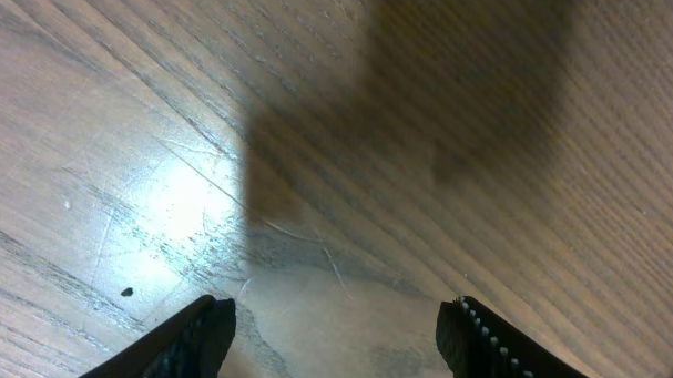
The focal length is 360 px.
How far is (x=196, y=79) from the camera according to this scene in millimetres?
116

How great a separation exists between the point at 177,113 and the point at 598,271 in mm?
178

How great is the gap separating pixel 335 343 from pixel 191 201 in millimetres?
81

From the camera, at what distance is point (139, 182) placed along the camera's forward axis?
123 millimetres

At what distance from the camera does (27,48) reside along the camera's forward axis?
0.109m

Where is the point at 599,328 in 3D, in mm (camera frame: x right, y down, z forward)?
(119, 63, 161)

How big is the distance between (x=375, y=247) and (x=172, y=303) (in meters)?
0.080

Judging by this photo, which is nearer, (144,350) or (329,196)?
(144,350)

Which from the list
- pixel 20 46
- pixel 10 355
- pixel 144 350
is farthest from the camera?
pixel 10 355

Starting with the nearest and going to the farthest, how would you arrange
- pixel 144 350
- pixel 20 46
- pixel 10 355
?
pixel 144 350, pixel 20 46, pixel 10 355

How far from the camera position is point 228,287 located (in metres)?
0.137

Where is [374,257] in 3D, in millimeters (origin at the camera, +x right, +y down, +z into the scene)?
(15, 27, 140)

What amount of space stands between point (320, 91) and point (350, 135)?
18 millimetres

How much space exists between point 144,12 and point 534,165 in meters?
0.144

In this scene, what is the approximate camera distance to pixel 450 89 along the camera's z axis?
12.6 centimetres

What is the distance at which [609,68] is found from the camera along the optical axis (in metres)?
0.130

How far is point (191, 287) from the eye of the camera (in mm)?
135

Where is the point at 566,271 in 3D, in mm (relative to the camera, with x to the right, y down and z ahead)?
(97, 35, 151)

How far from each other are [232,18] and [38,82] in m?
0.064

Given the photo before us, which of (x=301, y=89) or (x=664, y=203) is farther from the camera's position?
(x=664, y=203)

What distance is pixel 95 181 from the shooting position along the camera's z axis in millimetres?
121

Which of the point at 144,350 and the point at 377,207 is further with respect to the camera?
the point at 377,207

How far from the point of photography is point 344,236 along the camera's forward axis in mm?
136
